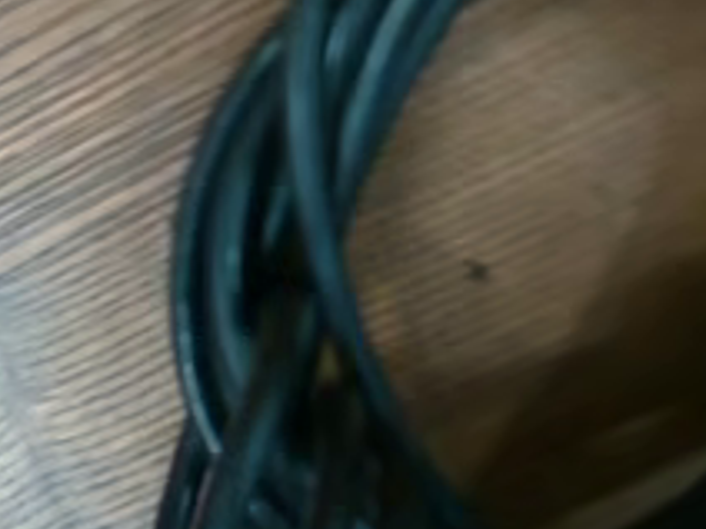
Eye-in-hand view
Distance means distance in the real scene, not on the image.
As the crow flies, the spot at (41, 477) to the spot at (288, 114) is 7 cm.
Relative to the camera, the spot at (647, 161) sits at a depth of 17 cm.
The distance separating the spot at (274, 294) and the spot at (647, 161) is roughly 6 cm.
Relative to the camera, the spot at (41, 477) sits at a depth of 17 cm.
From where the picture was taken, the spot at (274, 294) is about 15 cm away.
Looking at the spot at (288, 114) and the spot at (511, 264), the camera sits closer to the spot at (288, 114).
